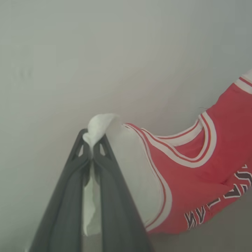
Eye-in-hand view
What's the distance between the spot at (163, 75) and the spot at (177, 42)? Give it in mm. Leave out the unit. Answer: 69
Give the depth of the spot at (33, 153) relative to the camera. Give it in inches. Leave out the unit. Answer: 12.9
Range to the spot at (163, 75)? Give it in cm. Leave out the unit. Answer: 37.6
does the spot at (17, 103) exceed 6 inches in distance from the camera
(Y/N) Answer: Y.
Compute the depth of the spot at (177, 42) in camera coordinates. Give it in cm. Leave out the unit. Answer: 35.1
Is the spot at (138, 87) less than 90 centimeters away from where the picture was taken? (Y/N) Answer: Y.
